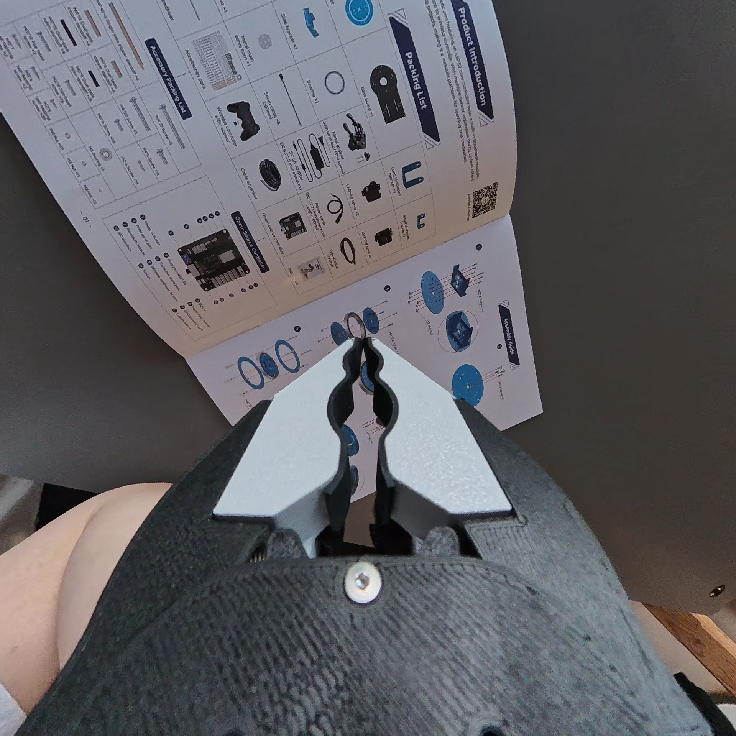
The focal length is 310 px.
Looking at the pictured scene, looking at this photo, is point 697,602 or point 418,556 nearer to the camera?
point 418,556

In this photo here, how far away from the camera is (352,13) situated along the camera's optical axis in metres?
0.180

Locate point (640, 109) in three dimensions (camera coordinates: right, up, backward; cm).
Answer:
(21.5, 20.4, -24.3)

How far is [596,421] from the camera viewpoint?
0.361 m

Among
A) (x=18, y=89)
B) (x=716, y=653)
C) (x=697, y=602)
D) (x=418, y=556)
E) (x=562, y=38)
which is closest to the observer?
(x=418, y=556)

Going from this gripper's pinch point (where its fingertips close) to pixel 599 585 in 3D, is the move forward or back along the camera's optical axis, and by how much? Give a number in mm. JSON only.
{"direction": "back", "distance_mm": 100}

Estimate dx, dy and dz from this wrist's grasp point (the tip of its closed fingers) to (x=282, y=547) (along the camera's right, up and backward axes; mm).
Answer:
(-14, -47, 95)

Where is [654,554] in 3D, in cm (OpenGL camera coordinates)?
(46.1, -30.0, -49.7)

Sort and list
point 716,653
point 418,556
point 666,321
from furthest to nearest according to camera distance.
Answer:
point 716,653 > point 666,321 > point 418,556

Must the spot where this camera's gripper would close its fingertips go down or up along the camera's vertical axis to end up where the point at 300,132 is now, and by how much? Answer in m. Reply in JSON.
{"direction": "up", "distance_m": 0.133}

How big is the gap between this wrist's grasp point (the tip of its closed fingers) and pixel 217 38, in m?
0.193

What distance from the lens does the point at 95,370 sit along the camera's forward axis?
23.1cm

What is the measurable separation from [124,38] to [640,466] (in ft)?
2.072

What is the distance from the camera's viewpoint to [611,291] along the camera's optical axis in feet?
0.983

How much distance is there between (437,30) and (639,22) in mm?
162

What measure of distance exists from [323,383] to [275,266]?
147 millimetres

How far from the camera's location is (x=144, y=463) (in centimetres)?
26.7

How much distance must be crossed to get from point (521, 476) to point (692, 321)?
417 mm

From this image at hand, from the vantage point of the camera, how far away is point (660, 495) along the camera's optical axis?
441mm

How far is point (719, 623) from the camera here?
2.677 meters

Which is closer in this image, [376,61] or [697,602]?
[376,61]

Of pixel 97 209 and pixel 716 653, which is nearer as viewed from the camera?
pixel 97 209

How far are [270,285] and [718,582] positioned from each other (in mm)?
941

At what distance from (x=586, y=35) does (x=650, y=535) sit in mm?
623

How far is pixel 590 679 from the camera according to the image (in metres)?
0.041

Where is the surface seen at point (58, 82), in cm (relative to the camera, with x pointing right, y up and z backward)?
(-17.0, 15.7, -17.0)

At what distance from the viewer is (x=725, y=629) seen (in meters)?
2.662
